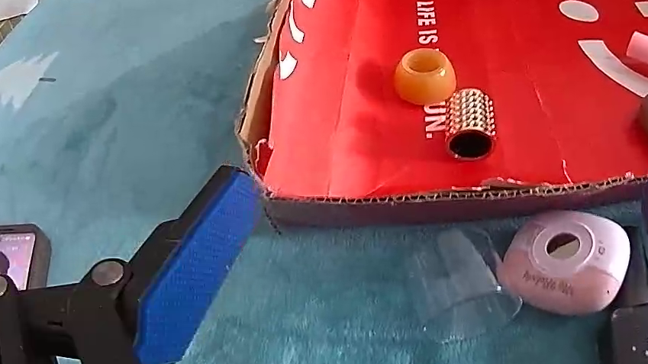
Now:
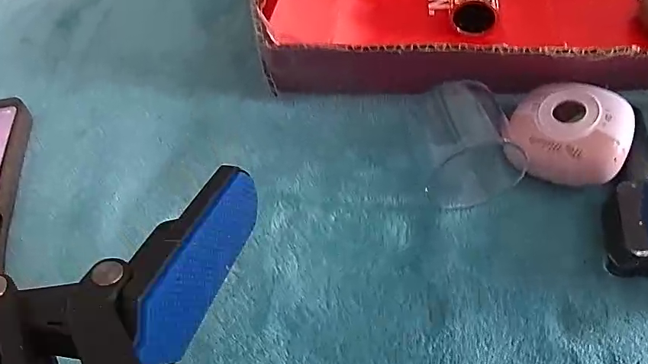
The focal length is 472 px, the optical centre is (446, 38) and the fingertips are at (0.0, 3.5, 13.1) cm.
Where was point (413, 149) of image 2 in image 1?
[414, 285]
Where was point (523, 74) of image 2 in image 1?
[517, 208]
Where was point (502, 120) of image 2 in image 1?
[496, 262]
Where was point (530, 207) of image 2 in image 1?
[527, 337]
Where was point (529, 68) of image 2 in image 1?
[523, 205]
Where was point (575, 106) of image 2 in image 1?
[569, 238]
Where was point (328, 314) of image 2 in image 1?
out of view
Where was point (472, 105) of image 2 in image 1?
[465, 250]
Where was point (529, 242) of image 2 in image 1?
out of view
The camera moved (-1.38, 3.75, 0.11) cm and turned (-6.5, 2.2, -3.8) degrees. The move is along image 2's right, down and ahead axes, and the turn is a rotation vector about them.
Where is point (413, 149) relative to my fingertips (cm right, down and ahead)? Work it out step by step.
Match in image 1: (414, 285)
Lens distortion: too large to triangulate
Estimated depth: about 19.4 cm
Right of the camera = (x - centre x) * depth / focal length = (413 - 446) * 19.4 / 472 = -1.4 cm
Down from the camera = (y - centre y) * depth / focal length = (149 - 38) * 19.4 / 472 = 4.6 cm
Offset = (right, down, depth) - fingertips = (-1.4, 4.6, 19.4) - (0.0, 3.5, 13.1) = (-1.4, 1.1, 6.3) cm
Between the fingers? no
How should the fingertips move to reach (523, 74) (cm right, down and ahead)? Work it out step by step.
Match in image 1: (517, 208)
Lens distortion: too large to triangulate
Estimated depth: about 19.9 cm
Right of the camera = (x - centre x) * depth / focal length = (523 - 446) * 19.9 / 472 = 3.2 cm
Down from the camera = (y - centre y) * depth / focal length = (74 - 38) * 19.9 / 472 = 1.5 cm
Offset = (right, down, depth) - fingertips = (3.2, 1.5, 19.9) - (0.0, 3.5, 13.1) = (3.2, -2.0, 6.8) cm
Between the fingers? no
